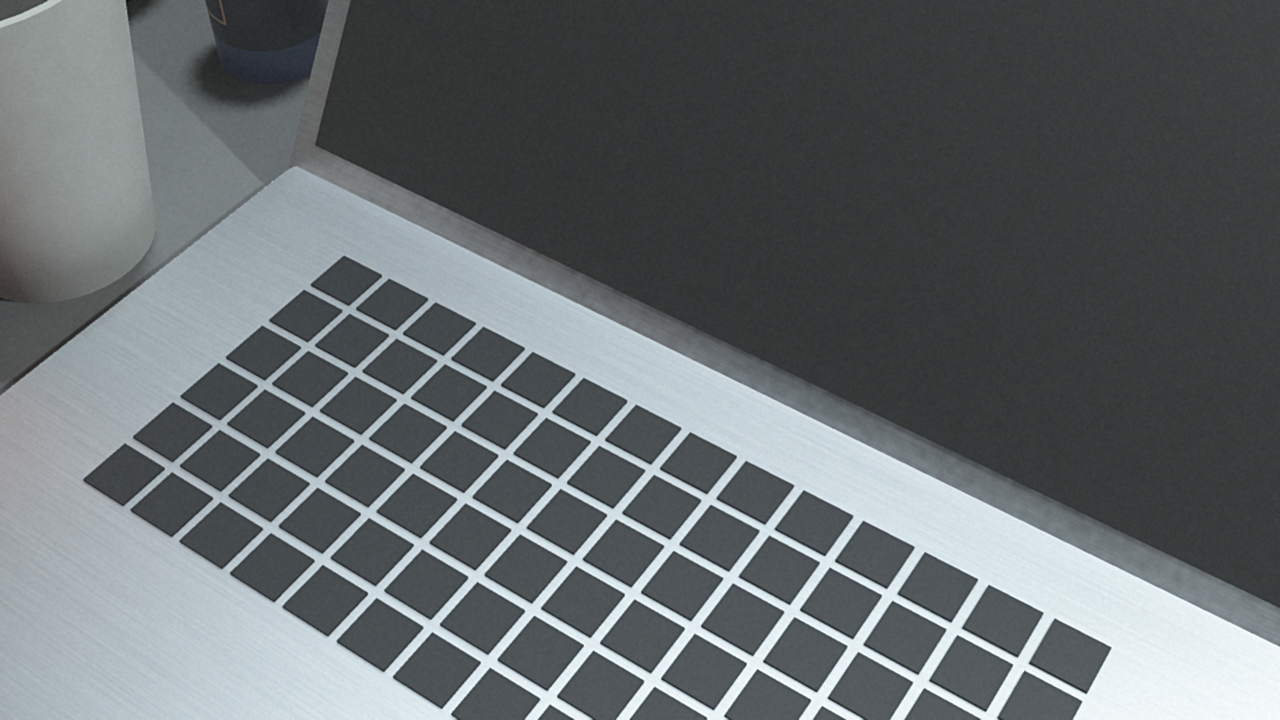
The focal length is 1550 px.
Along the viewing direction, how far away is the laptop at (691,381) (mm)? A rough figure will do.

about 465 mm

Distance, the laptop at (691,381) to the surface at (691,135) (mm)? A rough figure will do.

about 73 mm

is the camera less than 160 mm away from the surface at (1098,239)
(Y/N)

N

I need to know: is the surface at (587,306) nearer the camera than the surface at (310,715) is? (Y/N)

N

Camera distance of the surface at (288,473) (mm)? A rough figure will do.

about 439 mm

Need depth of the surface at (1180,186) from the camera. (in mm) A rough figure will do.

about 396 mm

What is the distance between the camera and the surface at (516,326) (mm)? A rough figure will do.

about 480 mm

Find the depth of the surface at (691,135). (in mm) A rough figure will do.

about 459 mm

